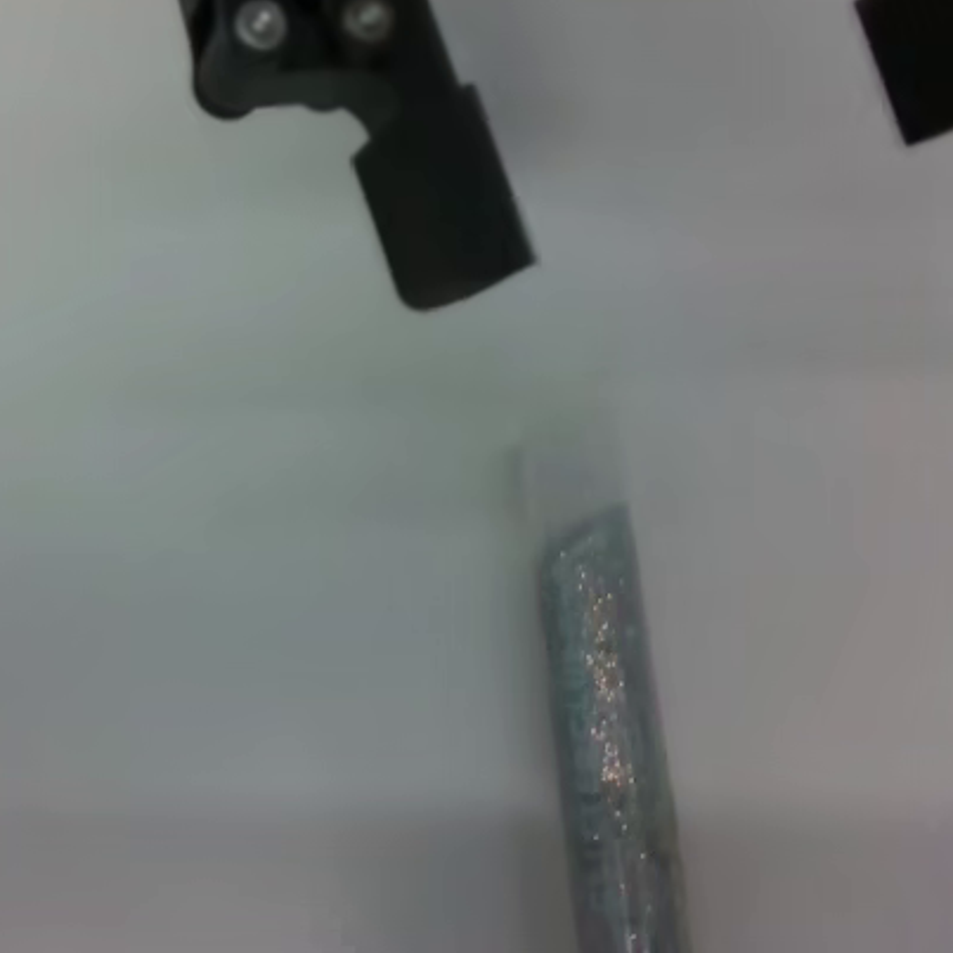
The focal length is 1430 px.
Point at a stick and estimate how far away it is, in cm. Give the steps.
Location: (606, 767)
Edges: (552, 689), (651, 677)
Apparent size = sqrt((651 - 552)**2 + (689 - 677)**2) = 100 px
Real size ~ 1.4 cm
Depth = focal length * real size / apparent size = 1430 * 1.4 / 100 = 20.0 cm
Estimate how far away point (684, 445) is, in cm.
22.4
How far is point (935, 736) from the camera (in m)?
0.20
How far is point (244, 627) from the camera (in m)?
0.22
